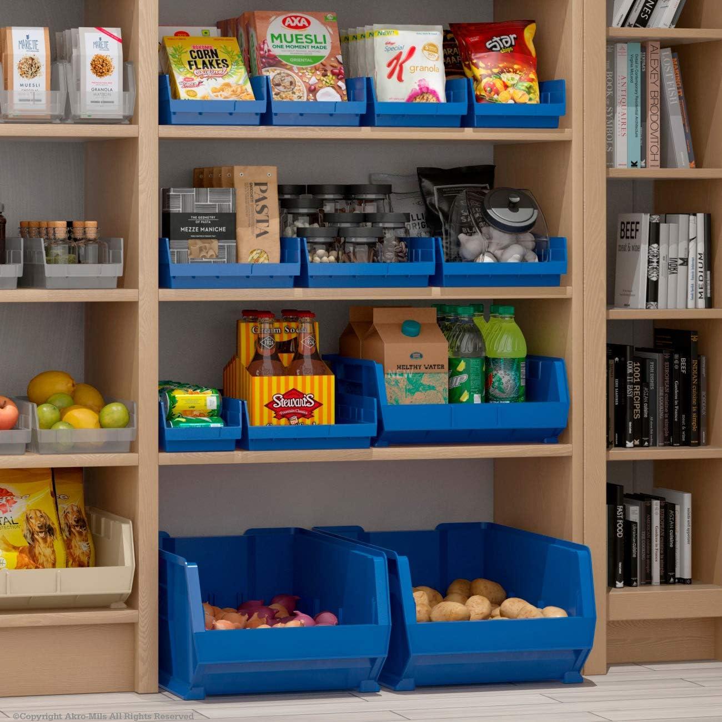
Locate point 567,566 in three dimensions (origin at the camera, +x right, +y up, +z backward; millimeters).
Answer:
(536, -534, -5939)

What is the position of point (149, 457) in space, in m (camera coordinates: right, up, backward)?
(-0.53, -0.24, -5.68)

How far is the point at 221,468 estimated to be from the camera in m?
6.52

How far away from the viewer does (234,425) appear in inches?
231

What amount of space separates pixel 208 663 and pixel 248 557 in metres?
1.12

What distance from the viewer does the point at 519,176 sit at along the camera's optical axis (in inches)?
260

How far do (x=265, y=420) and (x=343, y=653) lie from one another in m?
0.69

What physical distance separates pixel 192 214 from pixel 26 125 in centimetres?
50

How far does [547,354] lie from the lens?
20.9 feet

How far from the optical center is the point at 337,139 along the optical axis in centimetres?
596

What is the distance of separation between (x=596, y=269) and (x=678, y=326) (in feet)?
2.32

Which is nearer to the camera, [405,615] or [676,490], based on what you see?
[405,615]

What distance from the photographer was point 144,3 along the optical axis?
18.3 feet

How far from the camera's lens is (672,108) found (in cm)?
632

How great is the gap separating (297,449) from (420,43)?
3.66ft

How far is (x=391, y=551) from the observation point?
5739mm

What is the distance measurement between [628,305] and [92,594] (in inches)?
68.9

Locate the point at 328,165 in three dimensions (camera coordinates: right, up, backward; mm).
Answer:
(-94, 563, -6594)

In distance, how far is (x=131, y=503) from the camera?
579cm
